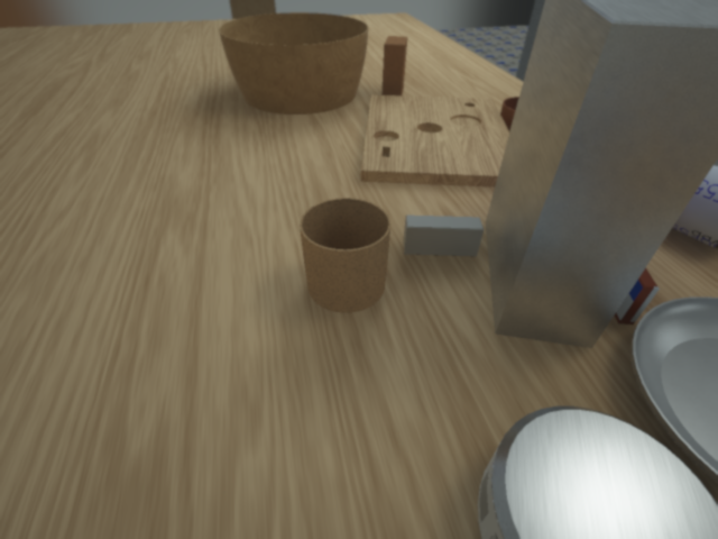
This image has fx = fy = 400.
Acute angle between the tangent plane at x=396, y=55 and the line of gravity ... 0°
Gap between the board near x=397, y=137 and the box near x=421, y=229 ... 9.0 centimetres
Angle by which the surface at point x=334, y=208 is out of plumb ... 0°
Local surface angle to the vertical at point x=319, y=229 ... 0°
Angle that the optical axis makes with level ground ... 42°
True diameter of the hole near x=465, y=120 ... 3.6 centimetres
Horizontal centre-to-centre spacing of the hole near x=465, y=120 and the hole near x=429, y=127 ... 5.1 centimetres
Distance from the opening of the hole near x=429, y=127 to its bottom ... 1.0 centimetres
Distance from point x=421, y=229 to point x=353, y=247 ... 5.1 centimetres
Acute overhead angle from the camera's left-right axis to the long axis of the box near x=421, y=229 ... 2°
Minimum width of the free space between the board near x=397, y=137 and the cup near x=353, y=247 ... 11.6 centimetres
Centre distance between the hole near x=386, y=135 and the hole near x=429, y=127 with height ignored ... 5.6 centimetres
